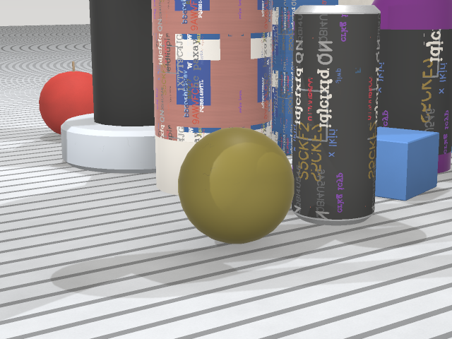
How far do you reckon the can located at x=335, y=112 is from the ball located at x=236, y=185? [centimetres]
9.1 cm

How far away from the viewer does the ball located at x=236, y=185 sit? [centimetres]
About 42.5 cm.

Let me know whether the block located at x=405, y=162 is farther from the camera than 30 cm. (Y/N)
Y

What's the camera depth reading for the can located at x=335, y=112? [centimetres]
It's 47.8 cm away.

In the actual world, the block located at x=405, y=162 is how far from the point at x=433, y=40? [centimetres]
Just about 12.4 cm.

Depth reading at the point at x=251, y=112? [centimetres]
Close to 56.6 cm.

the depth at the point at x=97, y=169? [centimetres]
The camera is 65.6 cm from the point at x=97, y=169.

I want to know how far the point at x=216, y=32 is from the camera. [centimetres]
Close to 54.6 cm.

